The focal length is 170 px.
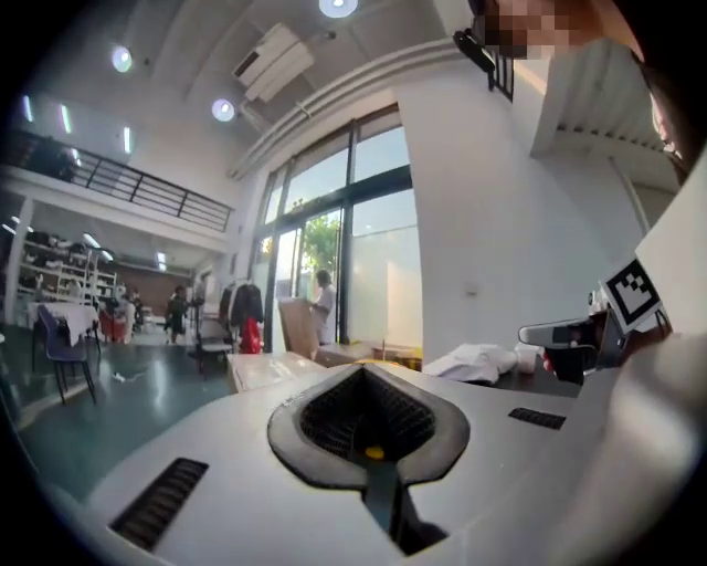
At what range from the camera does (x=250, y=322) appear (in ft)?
7.652

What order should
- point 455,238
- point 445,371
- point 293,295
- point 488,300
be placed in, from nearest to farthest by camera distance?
point 445,371 → point 488,300 → point 455,238 → point 293,295

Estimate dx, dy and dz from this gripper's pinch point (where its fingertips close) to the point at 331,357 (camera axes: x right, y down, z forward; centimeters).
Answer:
(-23.4, 64.3, 126.6)

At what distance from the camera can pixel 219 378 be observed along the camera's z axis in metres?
1.683

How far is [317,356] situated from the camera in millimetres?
1456

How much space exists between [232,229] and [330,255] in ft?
11.162

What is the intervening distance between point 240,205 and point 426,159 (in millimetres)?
4601

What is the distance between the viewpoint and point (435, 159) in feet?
4.327

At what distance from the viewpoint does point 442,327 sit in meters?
1.126

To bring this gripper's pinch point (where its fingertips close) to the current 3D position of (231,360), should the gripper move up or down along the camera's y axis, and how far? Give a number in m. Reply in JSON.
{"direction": "down", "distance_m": 0.356}

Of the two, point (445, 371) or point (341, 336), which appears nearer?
point (445, 371)

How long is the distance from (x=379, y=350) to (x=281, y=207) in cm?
316.8

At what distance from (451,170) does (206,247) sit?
4907mm

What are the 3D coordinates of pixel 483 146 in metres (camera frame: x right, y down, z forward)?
(1.163, -1.222, 1.091)

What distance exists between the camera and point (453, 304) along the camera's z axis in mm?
1114

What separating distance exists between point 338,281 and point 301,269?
2.632 ft

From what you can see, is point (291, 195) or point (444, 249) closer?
point (444, 249)

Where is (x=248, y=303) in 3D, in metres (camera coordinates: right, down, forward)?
(-1.773, 0.411, 2.414)

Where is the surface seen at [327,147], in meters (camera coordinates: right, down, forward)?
(-0.607, -2.618, 2.839)

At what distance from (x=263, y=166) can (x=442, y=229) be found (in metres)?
4.590

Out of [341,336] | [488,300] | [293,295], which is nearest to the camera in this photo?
[488,300]

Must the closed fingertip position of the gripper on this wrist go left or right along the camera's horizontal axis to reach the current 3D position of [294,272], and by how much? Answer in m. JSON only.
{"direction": "left", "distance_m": 0.976}

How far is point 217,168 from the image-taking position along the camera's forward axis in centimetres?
334.6

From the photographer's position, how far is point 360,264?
195.8cm

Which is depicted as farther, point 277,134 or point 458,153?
point 277,134

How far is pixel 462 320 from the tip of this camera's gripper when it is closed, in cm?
123.3

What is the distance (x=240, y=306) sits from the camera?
7.490ft
